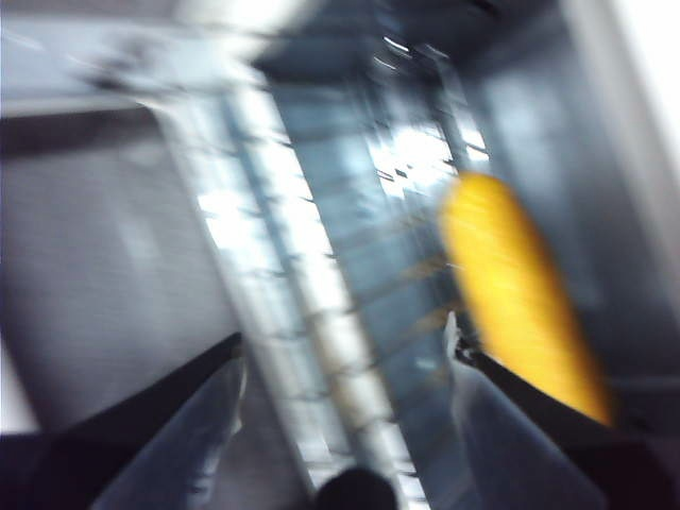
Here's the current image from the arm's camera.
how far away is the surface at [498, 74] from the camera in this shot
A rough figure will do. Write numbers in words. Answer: Eleven inches
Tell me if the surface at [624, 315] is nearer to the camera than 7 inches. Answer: No
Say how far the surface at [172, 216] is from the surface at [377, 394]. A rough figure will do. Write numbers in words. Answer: Five inches
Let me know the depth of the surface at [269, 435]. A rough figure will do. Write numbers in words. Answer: Ten inches
